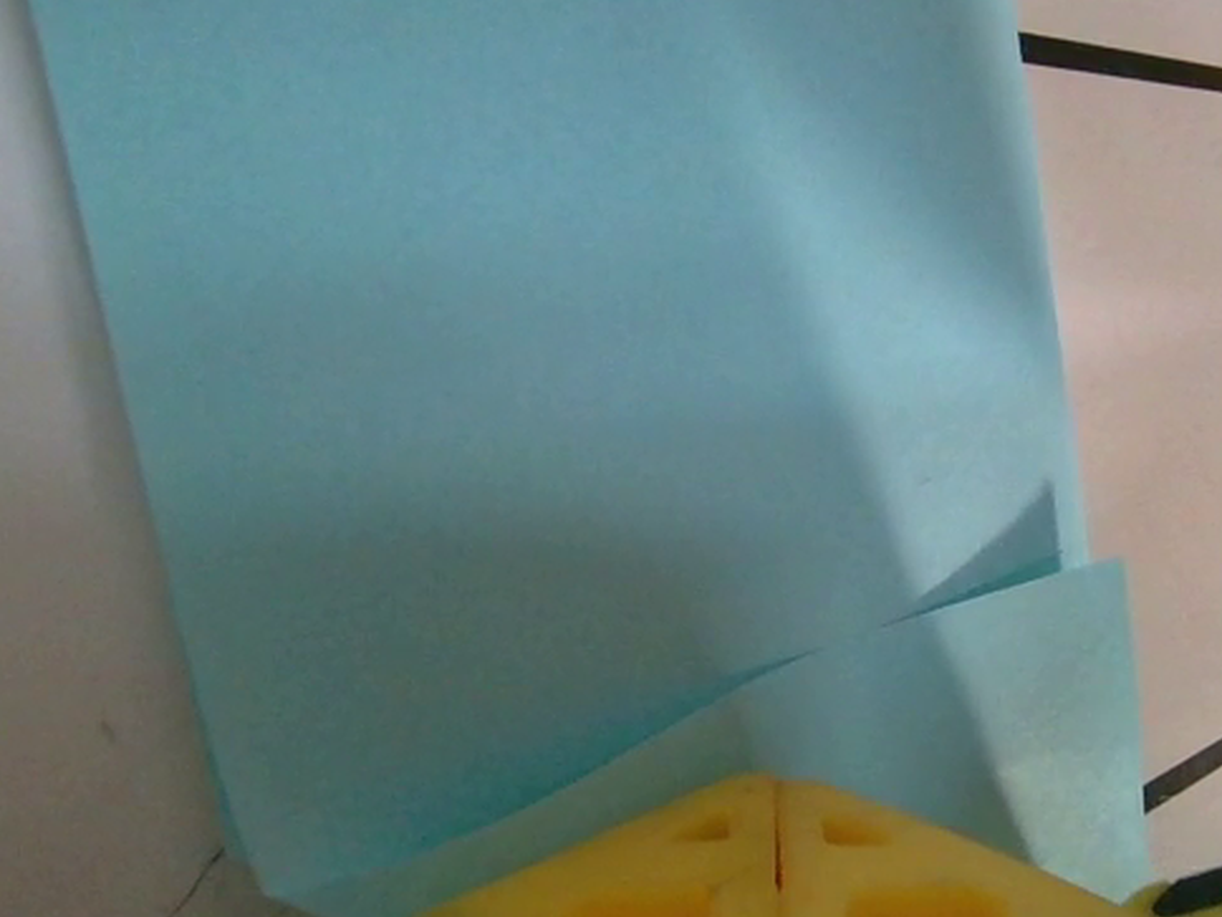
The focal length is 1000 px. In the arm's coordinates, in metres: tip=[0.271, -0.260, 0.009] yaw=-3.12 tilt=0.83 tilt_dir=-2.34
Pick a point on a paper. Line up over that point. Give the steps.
Paper: pixel (561, 221)
Spot straight below the gripper: (747, 825)
Offset right in the image ≈ -0.021 m
Offset up in the image ≈ 0.055 m
Image right, in the arm's axes = (cos(yaw), sin(yaw)) = (cos(-3.12), sin(-3.12)) = (-1.000, -0.022)
Image up, in the arm's axes = (-sin(yaw), cos(yaw)) = (0.022, -1.000)
Move = offset right · image right + offset up · image up = -0.021 · (-1.000, -0.022) + 0.055 · (0.022, -1.000) = (0.022, -0.055) m
Target = tip + move = (0.271, -0.260) + (0.022, -0.055) = (0.293, -0.315) m
Distance to move = √(0.022² + (-0.055)²) = 0.059 m
Lined up before moving (within 0.02 m)? 0.059 ≥ 0.02, so no
